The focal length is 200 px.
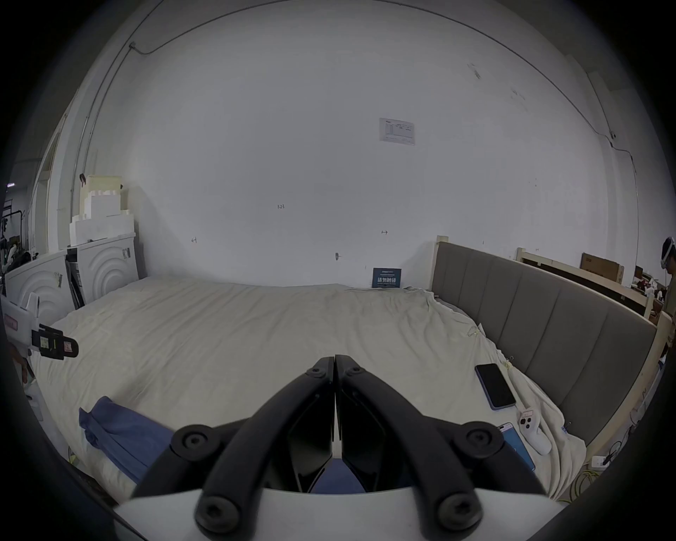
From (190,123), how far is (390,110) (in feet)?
4.563

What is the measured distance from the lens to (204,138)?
95.4 cm

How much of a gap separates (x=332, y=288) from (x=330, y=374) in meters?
1.028

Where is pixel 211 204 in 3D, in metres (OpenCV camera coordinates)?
(-0.818, -0.431, 1.075)

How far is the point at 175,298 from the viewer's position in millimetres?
795

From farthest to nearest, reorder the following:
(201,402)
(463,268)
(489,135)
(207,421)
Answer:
(489,135)
(463,268)
(201,402)
(207,421)

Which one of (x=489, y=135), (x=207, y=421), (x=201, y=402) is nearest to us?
(x=207, y=421)

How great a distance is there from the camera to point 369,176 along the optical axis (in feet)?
3.480

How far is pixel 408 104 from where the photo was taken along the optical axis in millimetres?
931

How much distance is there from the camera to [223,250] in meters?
1.150

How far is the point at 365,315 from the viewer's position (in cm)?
80.2

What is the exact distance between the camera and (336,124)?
3.203 feet

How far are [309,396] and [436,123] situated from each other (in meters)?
1.487

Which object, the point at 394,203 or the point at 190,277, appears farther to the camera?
the point at 190,277

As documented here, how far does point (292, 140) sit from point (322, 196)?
40.0 cm

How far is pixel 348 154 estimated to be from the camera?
102.7 centimetres

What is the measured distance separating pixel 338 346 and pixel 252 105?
144.7 centimetres

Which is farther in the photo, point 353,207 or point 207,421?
point 353,207

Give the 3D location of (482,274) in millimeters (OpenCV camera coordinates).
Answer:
(557, 15, 643)

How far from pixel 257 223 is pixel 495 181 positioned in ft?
5.404

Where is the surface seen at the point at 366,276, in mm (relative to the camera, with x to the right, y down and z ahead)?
(171, 34, 1204)

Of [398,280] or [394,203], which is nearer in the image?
[394,203]

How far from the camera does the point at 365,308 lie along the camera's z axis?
87.3 centimetres
